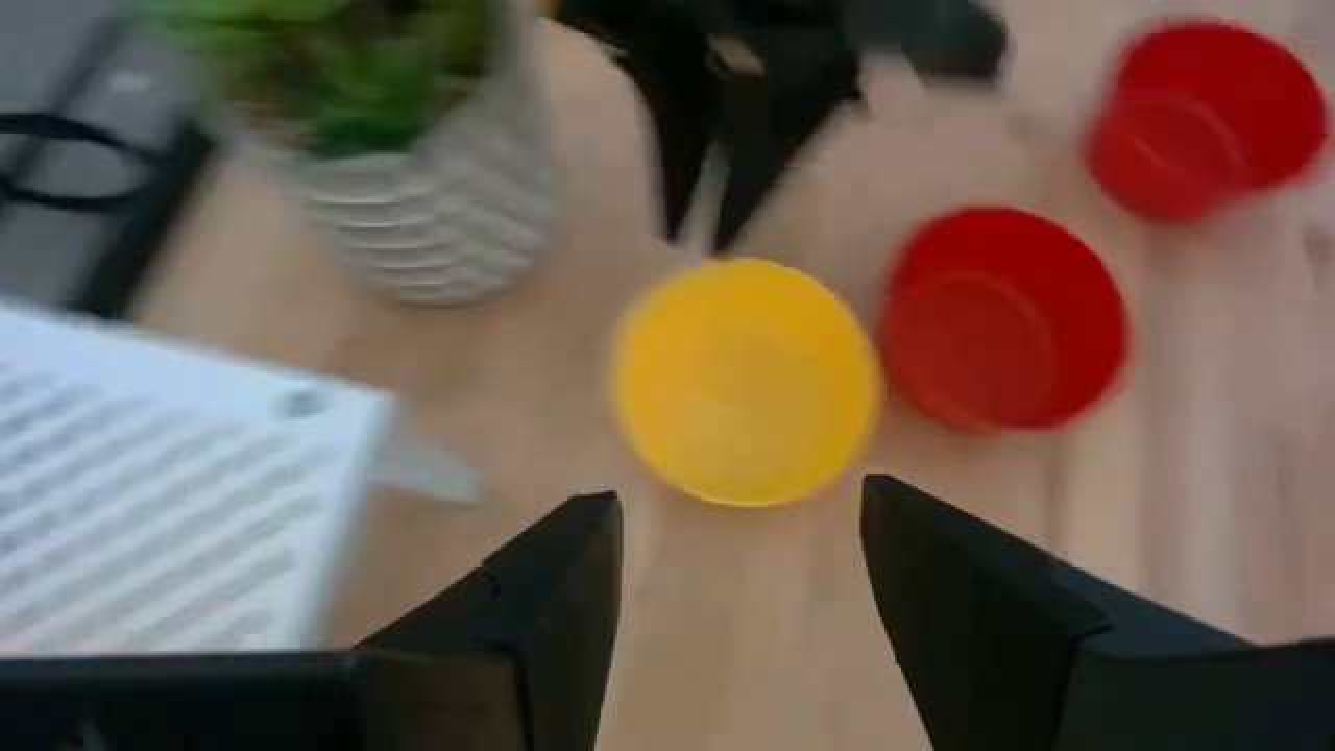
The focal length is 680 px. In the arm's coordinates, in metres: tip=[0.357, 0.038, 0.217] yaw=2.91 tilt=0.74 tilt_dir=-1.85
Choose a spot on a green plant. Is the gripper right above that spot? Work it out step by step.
Green plant: at (341, 71)
Spot straight below the gripper: (675, 602)
Gap right in the picture ~ -0.127 m
Gap up in the picture ~ 0.171 m
Picture right, in the arm's axes = (cos(yaw), sin(yaw)) = (cos(2.91), sin(2.91)) = (-0.973, 0.230)
Picture up, in the arm's axes = (-sin(yaw), cos(yaw)) = (-0.230, -0.973)
Move = gap right * picture right + gap up * picture up = -0.127 * (-0.973, 0.230) + 0.171 * (-0.230, -0.973) = (0.084, -0.196) m
Target = tip + move = (0.357, 0.038) + (0.084, -0.196) = (0.441, -0.158) m
Length of the move = sqrt(0.084**2 + (-0.196)**2) = 0.213 m
Lined up (within 0.02 m)? 0.213 >= 0.02, so no
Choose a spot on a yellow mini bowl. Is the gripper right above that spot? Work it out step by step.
Yellow mini bowl: at (743, 355)
Spot straight below the gripper: (675, 602)
Gap right in the picture ~ 0.031 m
Gap up in the picture ~ 0.106 m
Picture right, in the arm's axes = (cos(yaw), sin(yaw)) = (cos(2.91), sin(2.91)) = (-0.973, 0.230)
Picture up, in the arm's axes = (-sin(yaw), cos(yaw)) = (-0.230, -0.973)
Move = gap right * picture right + gap up * picture up = 0.031 * (-0.973, 0.230) + 0.106 * (-0.230, -0.973) = (-0.055, -0.096) m
Target = tip + move = (0.357, 0.038) + (-0.055, -0.096) = (0.302, -0.058) m
Length of the move = sqrt((-0.055)**2 + (-0.096)**2) = 0.111 m
Lined up (within 0.02 m)? 0.111 >= 0.02, so no
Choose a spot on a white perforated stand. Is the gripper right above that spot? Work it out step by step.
White perforated stand: at (192, 459)
Spot straight below the gripper: (675, 602)
Gap right in the picture ~ -0.147 m
Gap up in the picture ~ 0.029 m
Picture right, in the arm's axes = (cos(yaw), sin(yaw)) = (cos(2.91), sin(2.91)) = (-0.973, 0.230)
Picture up, in the arm's axes = (-sin(yaw), cos(yaw)) = (-0.230, -0.973)
Move = gap right * picture right + gap up * picture up = -0.147 * (-0.973, 0.230) + 0.029 * (-0.230, -0.973) = (0.136, -0.062) m
Target = tip + move = (0.357, 0.038) + (0.136, -0.062) = (0.493, -0.024) m
Length of the move = sqrt(0.136**2 + (-0.062)**2) = 0.149 m
Lined up (within 0.02 m)? 0.149 >= 0.02, so no
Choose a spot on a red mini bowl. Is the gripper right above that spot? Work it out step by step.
Red mini bowl: at (1004, 313)
Spot straight below the gripper: (675, 602)
Gap right in the picture ~ 0.180 m
Gap up in the picture ~ 0.148 m
Picture right, in the arm's axes = (cos(yaw), sin(yaw)) = (cos(2.91), sin(2.91)) = (-0.973, 0.230)
Picture up, in the arm's axes = (-sin(yaw), cos(yaw)) = (-0.230, -0.973)
Move = gap right * picture right + gap up * picture up = 0.180 * (-0.973, 0.230) + 0.148 * (-0.230, -0.973) = (-0.209, -0.103) m
Target = tip + move = (0.357, 0.038) + (-0.209, -0.103) = (0.148, -0.065) m
Length of the move = sqrt((-0.209)**2 + (-0.103)**2) = 0.233 m
Lined up (within 0.02 m)? 0.233 >= 0.02, so no
